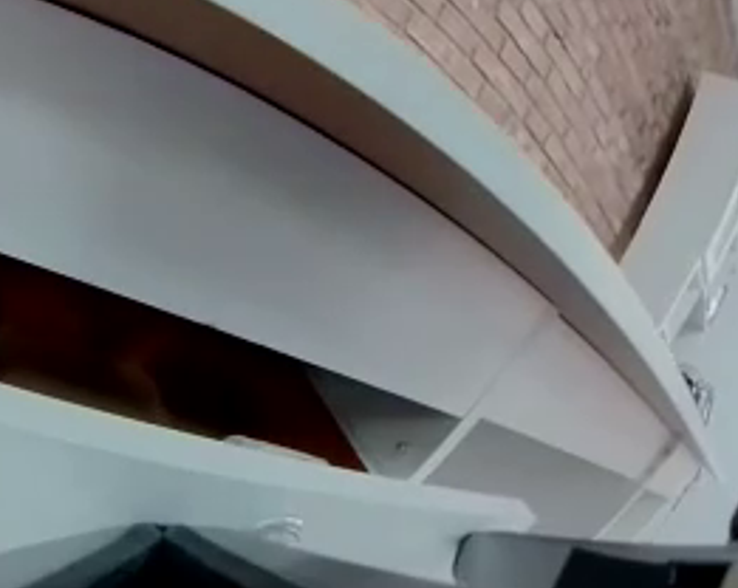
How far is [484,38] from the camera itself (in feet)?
3.028

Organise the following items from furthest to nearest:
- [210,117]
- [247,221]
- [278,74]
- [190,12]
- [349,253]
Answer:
[349,253] > [247,221] > [210,117] > [278,74] > [190,12]

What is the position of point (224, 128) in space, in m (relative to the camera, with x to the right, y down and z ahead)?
(-0.040, -0.052, 0.123)

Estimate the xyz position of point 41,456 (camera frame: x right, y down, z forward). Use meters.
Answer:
(-0.072, 0.040, 0.074)

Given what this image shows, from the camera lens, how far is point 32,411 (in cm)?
7.4

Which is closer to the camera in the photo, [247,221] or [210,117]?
[210,117]

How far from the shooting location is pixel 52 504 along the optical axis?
7.7 centimetres

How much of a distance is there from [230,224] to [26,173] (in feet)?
0.224

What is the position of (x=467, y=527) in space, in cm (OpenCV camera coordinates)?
(4.7, 9.5, 18.1)

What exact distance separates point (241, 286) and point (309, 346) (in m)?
0.043

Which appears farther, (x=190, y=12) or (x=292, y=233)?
(x=292, y=233)

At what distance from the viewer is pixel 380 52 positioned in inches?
3.04

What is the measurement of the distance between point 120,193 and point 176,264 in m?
0.031

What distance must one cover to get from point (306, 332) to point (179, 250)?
0.209 ft

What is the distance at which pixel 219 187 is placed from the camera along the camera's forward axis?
13.0cm

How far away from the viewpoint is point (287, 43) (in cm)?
6.7

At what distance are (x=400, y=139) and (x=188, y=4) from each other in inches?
2.17

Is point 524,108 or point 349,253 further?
point 524,108

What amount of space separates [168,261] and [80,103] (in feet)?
0.192

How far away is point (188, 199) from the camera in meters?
0.126

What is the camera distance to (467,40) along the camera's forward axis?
0.898 metres

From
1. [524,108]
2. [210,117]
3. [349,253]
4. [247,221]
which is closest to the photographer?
[210,117]

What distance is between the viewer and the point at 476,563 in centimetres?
18.3
